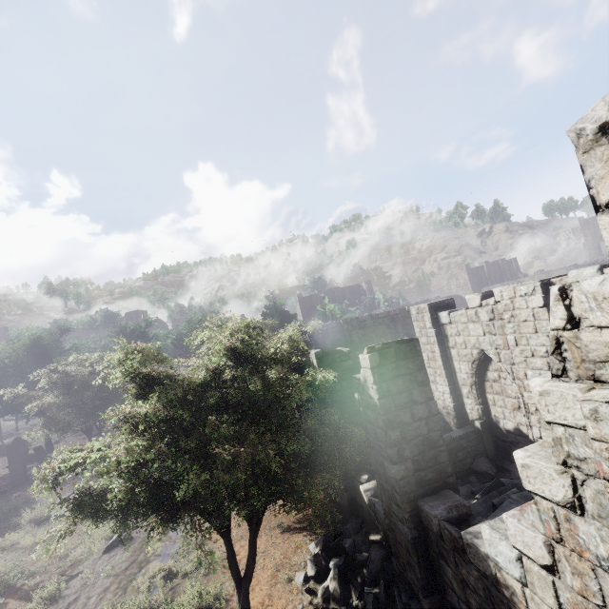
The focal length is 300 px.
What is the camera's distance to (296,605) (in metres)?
7.94

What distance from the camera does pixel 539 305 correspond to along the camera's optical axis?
7793 mm

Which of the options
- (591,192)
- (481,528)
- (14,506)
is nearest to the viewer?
(591,192)

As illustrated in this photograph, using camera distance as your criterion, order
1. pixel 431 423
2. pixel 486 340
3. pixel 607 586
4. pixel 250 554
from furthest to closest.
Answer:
pixel 486 340
pixel 250 554
pixel 431 423
pixel 607 586

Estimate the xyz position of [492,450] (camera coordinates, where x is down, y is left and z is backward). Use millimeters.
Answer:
(5134, -6606, -10703)

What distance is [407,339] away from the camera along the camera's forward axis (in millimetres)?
6750

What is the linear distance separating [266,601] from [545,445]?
28.7ft

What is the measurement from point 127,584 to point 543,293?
1548 cm

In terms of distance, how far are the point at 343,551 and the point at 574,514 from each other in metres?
7.93

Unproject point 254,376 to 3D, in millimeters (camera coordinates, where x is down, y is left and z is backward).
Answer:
(1651, 1148, -6996)

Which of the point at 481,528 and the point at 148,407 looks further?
the point at 148,407

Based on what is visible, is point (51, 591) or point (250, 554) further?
point (51, 591)

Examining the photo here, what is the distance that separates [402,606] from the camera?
6617 mm

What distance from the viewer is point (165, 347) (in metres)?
44.4

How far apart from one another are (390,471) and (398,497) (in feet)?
1.87

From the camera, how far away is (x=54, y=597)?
410 inches

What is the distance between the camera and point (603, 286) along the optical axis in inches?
99.3

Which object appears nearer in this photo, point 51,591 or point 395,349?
point 395,349

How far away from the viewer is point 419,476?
641cm

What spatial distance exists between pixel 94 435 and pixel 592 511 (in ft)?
146

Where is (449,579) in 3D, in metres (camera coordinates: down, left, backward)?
(5.16, -2.72, -5.71)

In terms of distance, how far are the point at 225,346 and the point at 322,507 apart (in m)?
4.71

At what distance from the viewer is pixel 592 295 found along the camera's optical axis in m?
2.61
